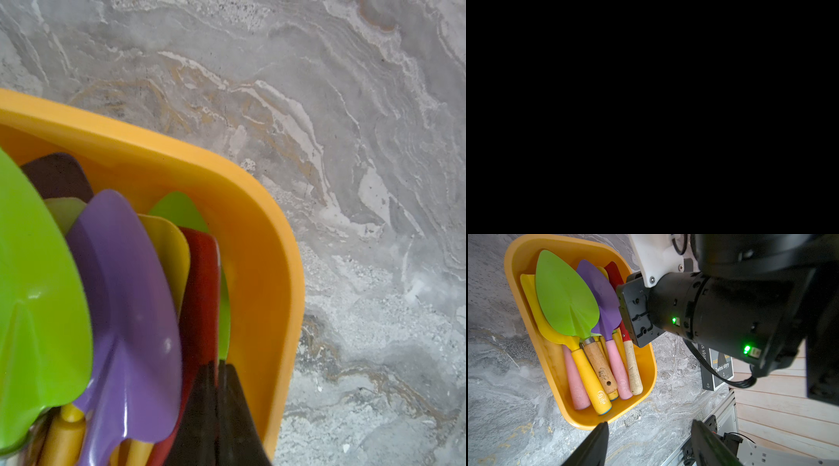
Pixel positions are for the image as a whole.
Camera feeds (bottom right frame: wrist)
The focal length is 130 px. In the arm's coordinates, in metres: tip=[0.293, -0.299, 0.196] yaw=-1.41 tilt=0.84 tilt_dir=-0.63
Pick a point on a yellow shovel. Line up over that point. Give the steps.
Yellow shovel: at (588, 378)
Where the gripper would land: (596, 394)
Error right in the picture ≈ -0.012 m
Error up in the picture ≈ 0.023 m
Picture right, in the arm's axes = (cos(yaw), sin(yaw)) = (cos(-1.41), sin(-1.41)) = (0.160, -0.987)
Picture up, in the arm's axes = (-sin(yaw), cos(yaw)) = (0.987, 0.160)
Move = error right × picture right + error up × picture up = -0.012 × (0.160, -0.987) + 0.023 × (0.987, 0.160) = (0.021, 0.016) m
New position = tip + move = (0.293, -0.299) + (0.021, 0.016) = (0.314, -0.283) m
Distance to move = √(0.021² + 0.016²) = 0.026 m
Lined up before the move (within 0.02 m)? 0.026 ≥ 0.02, so no
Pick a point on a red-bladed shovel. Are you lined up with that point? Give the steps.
Red-bladed shovel: at (632, 365)
Where the gripper would land: (596, 394)
Error right in the picture ≈ 0.055 m
Error up in the picture ≈ 0.042 m
Picture right, in the arm's axes = (cos(yaw), sin(yaw)) = (cos(-1.41), sin(-1.41)) = (0.160, -0.987)
Picture up, in the arm's axes = (-sin(yaw), cos(yaw)) = (0.987, 0.160)
Move = error right × picture right + error up × picture up = 0.055 × (0.160, -0.987) + 0.042 × (0.987, 0.160) = (0.050, -0.048) m
New position = tip + move = (0.293, -0.299) + (0.050, -0.048) = (0.343, -0.347) m
Distance to move = √(0.050² + (-0.048)²) = 0.069 m
Lined up (within 0.02 m)? 0.069 ≥ 0.02, so no
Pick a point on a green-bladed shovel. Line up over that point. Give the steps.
Green-bladed shovel: at (566, 296)
Where the gripper would land: (596, 394)
Error right in the picture ≈ -0.046 m
Error up in the picture ≈ 0.125 m
Picture right, in the arm's axes = (cos(yaw), sin(yaw)) = (cos(-1.41), sin(-1.41)) = (0.160, -0.987)
Picture up, in the arm's axes = (-sin(yaw), cos(yaw)) = (0.987, 0.160)
Move = error right × picture right + error up × picture up = -0.046 × (0.160, -0.987) + 0.125 × (0.987, 0.160) = (0.116, 0.065) m
New position = tip + move = (0.293, -0.299) + (0.116, 0.065) = (0.409, -0.234) m
Distance to move = √(0.116² + 0.065²) = 0.133 m
Lined up before the move (within 0.02 m)? 0.133 ≥ 0.02, so no
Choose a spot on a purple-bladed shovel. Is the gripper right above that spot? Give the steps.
Purple-bladed shovel: at (604, 300)
Where the gripper would land: (596, 394)
Error right in the picture ≈ 0.004 m
Error up in the picture ≈ 0.134 m
Picture right, in the arm's axes = (cos(yaw), sin(yaw)) = (cos(-1.41), sin(-1.41)) = (0.160, -0.987)
Picture up, in the arm's axes = (-sin(yaw), cos(yaw)) = (0.987, 0.160)
Move = error right × picture right + error up × picture up = 0.004 × (0.160, -0.987) + 0.134 × (0.987, 0.160) = (0.133, 0.017) m
New position = tip + move = (0.293, -0.299) + (0.133, 0.017) = (0.426, -0.282) m
Distance to move = √(0.133² + 0.017²) = 0.134 m
Lined up (within 0.02 m)? 0.134 ≥ 0.02, so no
